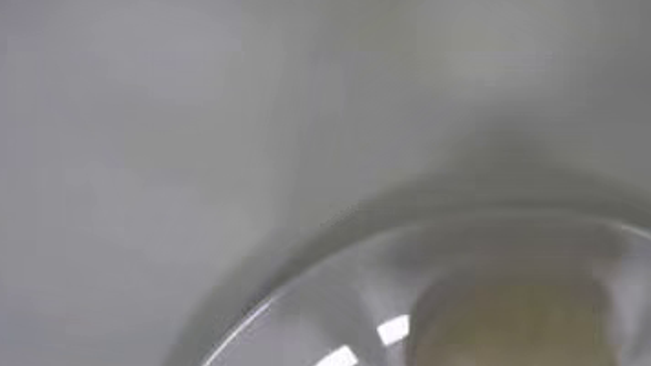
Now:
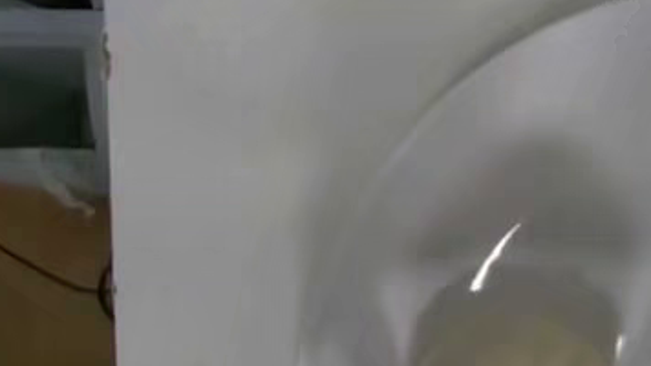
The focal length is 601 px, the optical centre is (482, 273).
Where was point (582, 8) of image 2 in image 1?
[371, 218]
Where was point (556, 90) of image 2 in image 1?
[346, 302]
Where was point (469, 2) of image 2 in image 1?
[264, 219]
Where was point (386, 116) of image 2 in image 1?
[191, 329]
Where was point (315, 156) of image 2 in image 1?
out of view
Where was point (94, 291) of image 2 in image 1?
out of view
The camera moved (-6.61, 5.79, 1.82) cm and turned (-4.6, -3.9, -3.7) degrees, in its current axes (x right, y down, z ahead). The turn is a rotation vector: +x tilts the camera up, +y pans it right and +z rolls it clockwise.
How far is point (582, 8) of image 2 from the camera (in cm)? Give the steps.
Match in image 1: (371, 218)
Lens distortion: small
With the camera's turn undone = (371, 218) rotated by (4.6, 3.9, 3.7) degrees = (417, 164)
Parallax in x = 417 - 582 = -165 px
Pixels from centre = 417 - 482 = -65 px
Depth = (focal length · move right - pixels from centre · move ahead) / parallax = (601 · (-6.61) - (-65) · 1.82) / (-165) = (-3972.61 - (-118.3)) / (-165) = -3854.31 / (-165) = 23.4 cm
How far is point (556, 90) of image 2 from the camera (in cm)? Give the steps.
Match in image 1: (346, 302)
Lens distortion: small
With the camera's turn undone = (346, 302) rotated by (4.6, 3.9, 3.7) degrees = (388, 246)
Parallax in x = 388 - 556 = -168 px
Pixels from centre = 388 - 482 = -94 px
Depth = (focal length · move right - pixels from centre · move ahead) / parallax = (601 · (-6.61) - (-94) · 1.82) / (-168) = (-3972.61 - (-171.08)) / (-168) = -3801.53 / (-168) = 22.6 cm
